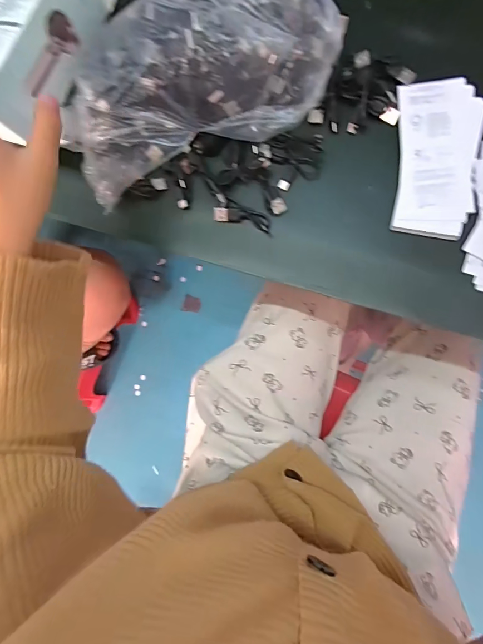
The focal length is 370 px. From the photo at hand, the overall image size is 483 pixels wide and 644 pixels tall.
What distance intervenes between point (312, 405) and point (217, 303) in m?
0.71

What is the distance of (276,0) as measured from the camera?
0.950 ft

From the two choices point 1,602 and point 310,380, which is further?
point 310,380

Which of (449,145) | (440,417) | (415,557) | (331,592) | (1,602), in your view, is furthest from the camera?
(440,417)

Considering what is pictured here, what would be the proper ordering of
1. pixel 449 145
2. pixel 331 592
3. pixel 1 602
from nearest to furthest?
pixel 1 602
pixel 331 592
pixel 449 145

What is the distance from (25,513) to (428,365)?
45.6 centimetres

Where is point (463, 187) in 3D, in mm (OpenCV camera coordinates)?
(191, -116, 310)

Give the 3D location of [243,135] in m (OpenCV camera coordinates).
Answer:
(0.002, -0.172, 0.340)

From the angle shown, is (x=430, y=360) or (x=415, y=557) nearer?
(x=415, y=557)

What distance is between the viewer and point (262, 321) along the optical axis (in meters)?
0.49

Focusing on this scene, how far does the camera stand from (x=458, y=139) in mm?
313

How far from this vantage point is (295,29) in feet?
0.94

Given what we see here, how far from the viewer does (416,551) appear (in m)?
0.41

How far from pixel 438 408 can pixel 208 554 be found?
345mm

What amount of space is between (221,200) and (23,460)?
0.896ft

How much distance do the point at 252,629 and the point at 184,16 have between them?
42.1 centimetres

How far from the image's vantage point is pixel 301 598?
0.24 metres

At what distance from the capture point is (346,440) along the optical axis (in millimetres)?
505

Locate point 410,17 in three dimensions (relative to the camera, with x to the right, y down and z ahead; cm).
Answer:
(15.9, -28.7, 33.7)

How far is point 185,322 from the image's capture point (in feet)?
3.90

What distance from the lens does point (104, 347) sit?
1015 millimetres

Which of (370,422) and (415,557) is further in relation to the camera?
(370,422)

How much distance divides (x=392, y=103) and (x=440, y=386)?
33.9 centimetres
